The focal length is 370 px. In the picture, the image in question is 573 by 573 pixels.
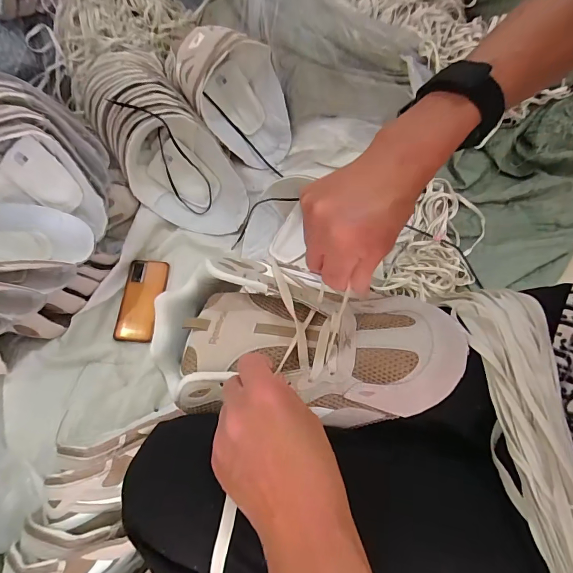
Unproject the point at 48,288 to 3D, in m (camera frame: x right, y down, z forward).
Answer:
(-0.404, 0.003, 0.631)

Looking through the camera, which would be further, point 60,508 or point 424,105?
point 60,508

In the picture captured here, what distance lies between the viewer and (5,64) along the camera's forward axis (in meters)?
0.830

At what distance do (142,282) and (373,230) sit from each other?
23.55 inches

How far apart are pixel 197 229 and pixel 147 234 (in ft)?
0.322

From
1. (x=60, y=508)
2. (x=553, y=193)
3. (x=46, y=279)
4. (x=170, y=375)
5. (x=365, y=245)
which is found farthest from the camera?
(x=553, y=193)

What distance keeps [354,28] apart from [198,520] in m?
0.811

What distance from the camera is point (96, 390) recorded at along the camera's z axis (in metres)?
0.645

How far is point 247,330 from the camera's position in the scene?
0.311 m

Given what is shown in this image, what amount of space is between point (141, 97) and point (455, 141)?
633 millimetres

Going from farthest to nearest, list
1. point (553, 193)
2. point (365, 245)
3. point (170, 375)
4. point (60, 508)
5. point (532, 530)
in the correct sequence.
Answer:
point (553, 193)
point (60, 508)
point (170, 375)
point (532, 530)
point (365, 245)

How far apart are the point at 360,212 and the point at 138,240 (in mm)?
616

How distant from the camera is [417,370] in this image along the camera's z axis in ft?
0.925

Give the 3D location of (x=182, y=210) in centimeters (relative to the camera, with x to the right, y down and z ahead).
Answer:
(-21.5, -15.7, 77.1)

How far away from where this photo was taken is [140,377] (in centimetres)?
66.7

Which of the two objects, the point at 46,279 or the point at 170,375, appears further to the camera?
the point at 46,279

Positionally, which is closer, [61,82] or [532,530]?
[532,530]

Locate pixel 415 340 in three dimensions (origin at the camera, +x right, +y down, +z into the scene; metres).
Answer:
(0.100, 0.042, 0.288)

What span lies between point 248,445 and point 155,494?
0.390ft

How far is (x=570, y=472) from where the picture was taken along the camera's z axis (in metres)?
0.259

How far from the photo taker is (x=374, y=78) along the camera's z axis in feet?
2.489

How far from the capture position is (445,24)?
0.804m

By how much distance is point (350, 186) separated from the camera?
24.5 centimetres
